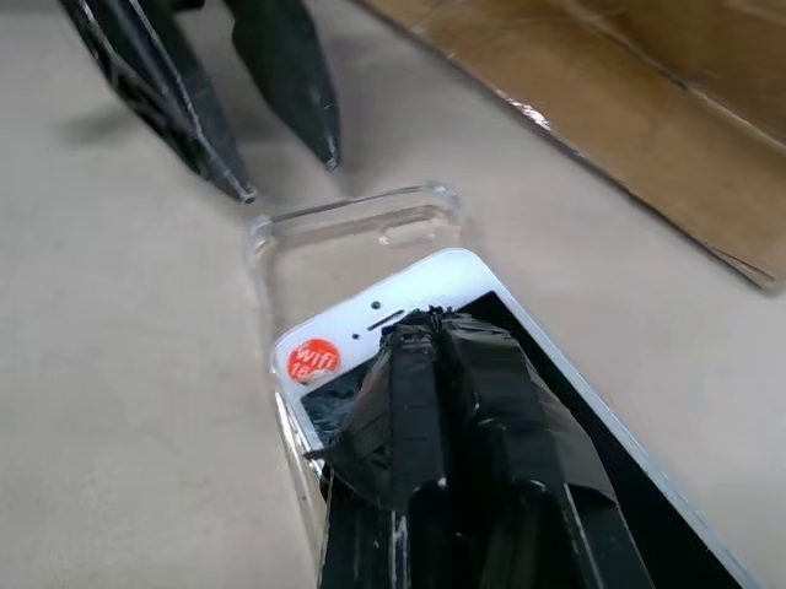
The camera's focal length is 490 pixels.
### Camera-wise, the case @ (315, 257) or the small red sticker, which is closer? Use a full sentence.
Between the case @ (315, 257) and the small red sticker, the lens is nearest to the small red sticker.

